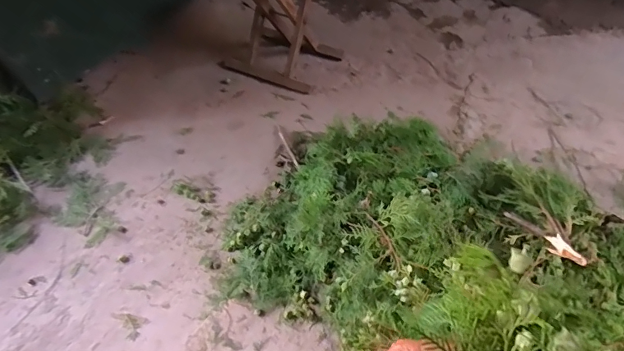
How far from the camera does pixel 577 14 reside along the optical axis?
1.365 metres

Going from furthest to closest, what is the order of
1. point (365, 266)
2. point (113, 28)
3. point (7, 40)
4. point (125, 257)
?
point (113, 28)
point (7, 40)
point (125, 257)
point (365, 266)

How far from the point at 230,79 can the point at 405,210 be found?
850 millimetres

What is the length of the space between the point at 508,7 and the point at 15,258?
163.1 cm

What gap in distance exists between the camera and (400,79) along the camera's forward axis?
4.144 feet

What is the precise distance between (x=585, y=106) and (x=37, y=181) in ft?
4.716

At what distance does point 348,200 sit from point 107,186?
634mm

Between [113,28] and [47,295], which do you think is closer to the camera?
[47,295]

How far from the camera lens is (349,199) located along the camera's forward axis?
2.627 feet

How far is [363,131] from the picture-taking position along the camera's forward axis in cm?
98.4

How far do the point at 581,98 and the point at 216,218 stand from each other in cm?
103.5

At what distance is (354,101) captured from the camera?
47.22 inches

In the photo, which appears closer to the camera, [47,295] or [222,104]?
[47,295]

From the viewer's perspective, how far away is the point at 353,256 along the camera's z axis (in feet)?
2.344

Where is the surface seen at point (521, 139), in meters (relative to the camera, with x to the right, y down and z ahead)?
(0.547, -0.093, 1.028)

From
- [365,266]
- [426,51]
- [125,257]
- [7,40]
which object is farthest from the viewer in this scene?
[426,51]

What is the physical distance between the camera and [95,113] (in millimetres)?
1287

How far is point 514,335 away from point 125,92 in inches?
51.42

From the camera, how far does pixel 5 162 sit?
113.8 cm

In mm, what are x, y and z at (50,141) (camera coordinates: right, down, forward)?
(-680, -91, 1179)

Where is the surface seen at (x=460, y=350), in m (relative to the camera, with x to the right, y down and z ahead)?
(0.092, 0.107, 0.247)

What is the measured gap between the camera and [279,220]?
0.901 metres

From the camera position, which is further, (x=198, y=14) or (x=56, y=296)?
(x=198, y=14)
